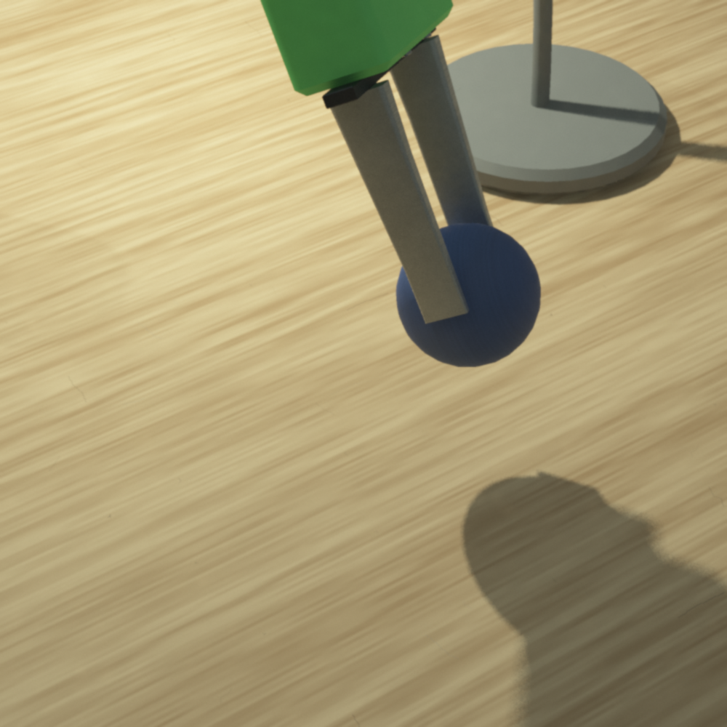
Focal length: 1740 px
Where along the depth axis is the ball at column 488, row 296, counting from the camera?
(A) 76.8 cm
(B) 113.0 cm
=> (A) 76.8 cm
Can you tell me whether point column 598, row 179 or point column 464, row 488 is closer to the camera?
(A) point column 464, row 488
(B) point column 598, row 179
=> (A) point column 464, row 488
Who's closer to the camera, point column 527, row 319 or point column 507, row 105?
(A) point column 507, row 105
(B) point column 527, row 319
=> (B) point column 527, row 319
